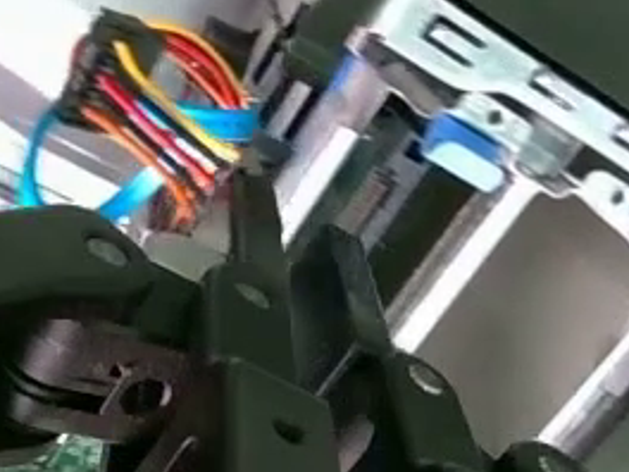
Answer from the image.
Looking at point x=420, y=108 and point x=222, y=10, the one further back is point x=222, y=10.
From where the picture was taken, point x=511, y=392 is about 28.2 centimetres away.
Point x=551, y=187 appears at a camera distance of 21.3 centimetres.
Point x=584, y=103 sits 19.0 centimetres from the camera.
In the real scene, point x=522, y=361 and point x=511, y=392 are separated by 1.0 centimetres, point to point.
